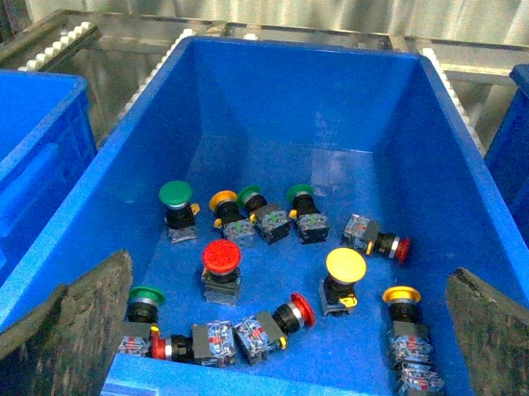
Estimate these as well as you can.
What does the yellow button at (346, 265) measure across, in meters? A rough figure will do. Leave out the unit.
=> 0.04
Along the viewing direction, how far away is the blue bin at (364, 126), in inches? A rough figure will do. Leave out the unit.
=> 25
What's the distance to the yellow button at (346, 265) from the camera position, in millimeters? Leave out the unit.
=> 396
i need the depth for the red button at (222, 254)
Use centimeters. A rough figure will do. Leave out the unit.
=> 40
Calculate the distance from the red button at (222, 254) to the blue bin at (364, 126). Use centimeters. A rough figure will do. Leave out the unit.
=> 35
